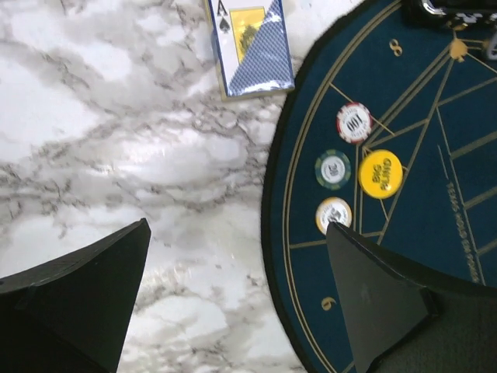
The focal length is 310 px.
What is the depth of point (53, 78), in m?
0.254
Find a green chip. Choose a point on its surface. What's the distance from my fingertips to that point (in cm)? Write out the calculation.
Where the fingertips would meet: at (237, 228), depth ≈ 14.9 cm
Green chip: at (331, 167), depth ≈ 31.1 cm
Forward = object depth − fingertip depth = 31.1 − 14.9 = 16.2 cm
Right of the fingertips ≈ 8.9 cm
Down from the fingertips ≈ -4.2 cm
Straight-line distance = √(forward² + right² + down²) = √(16.2² + 8.9² + (-4.2)²) = 19.0 cm
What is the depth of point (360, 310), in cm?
10.7
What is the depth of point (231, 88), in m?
0.266
